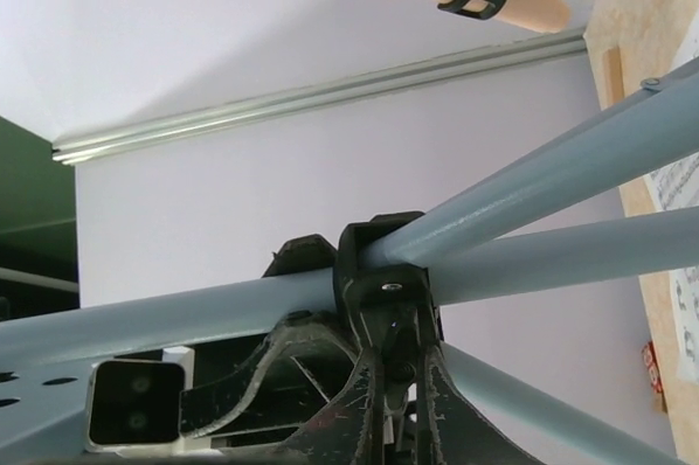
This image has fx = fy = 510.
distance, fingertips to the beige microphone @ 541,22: 14.8 inches
